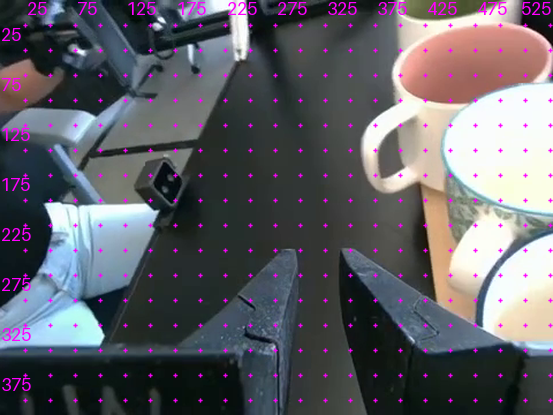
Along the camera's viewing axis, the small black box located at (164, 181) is 17 inches out.
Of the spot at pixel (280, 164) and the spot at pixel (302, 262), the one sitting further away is the spot at pixel (280, 164).
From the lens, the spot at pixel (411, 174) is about 12 inches away.
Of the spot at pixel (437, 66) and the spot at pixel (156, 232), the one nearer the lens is the spot at pixel (437, 66).
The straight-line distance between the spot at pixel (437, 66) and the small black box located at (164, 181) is 12 inches.
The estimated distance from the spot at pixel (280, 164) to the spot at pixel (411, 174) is 7 inches.
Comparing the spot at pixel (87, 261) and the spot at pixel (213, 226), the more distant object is the spot at pixel (87, 261).
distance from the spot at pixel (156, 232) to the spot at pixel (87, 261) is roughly 14 inches
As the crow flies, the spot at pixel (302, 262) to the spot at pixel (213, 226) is 5 inches.
